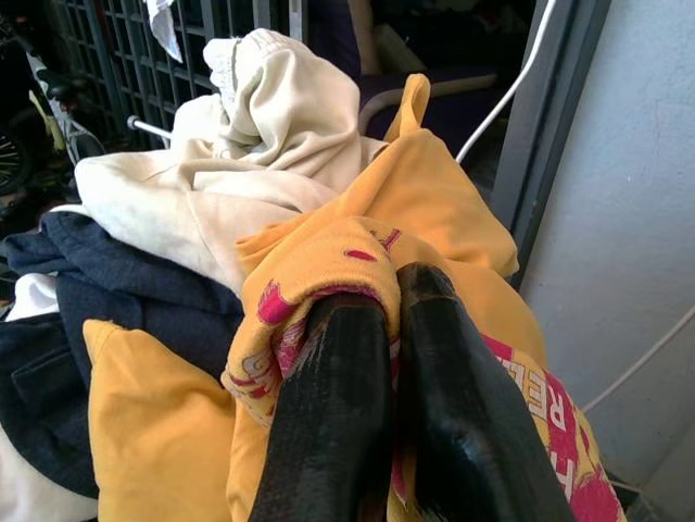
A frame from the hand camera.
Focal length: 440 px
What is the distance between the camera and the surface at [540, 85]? 63.0 cm or so.
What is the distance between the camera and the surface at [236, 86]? 23.4 cm or so.
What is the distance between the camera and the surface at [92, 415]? 15.3 cm or so.
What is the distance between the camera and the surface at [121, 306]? 19.4 cm or so.
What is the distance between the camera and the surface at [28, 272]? 21.6 cm or so.
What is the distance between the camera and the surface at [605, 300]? 73.4 cm or so.
